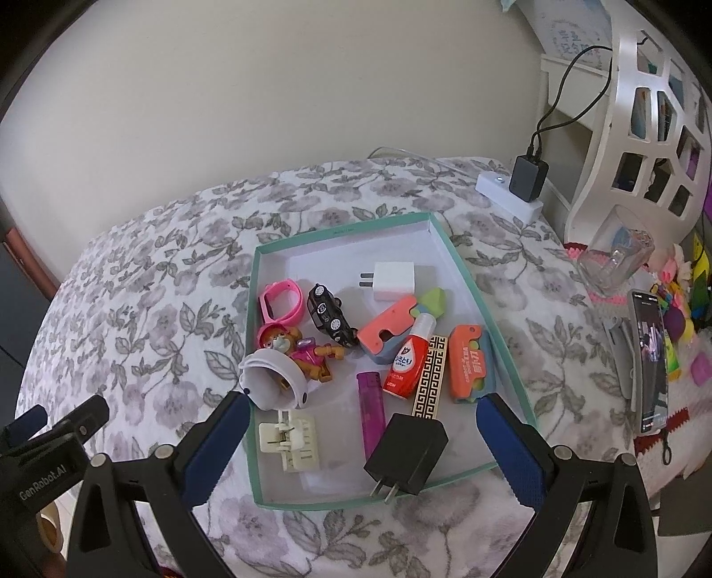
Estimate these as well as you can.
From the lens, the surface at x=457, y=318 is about 277 millimetres away.
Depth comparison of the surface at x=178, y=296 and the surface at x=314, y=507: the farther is the surface at x=178, y=296.
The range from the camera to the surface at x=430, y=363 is 235 millimetres.
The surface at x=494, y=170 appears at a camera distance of 461 millimetres.
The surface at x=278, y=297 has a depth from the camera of 319 millimetres.
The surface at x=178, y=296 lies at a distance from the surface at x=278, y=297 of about 180 millimetres.
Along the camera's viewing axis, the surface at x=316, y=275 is 332 millimetres out.
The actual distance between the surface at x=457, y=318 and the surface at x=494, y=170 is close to 392 millimetres.
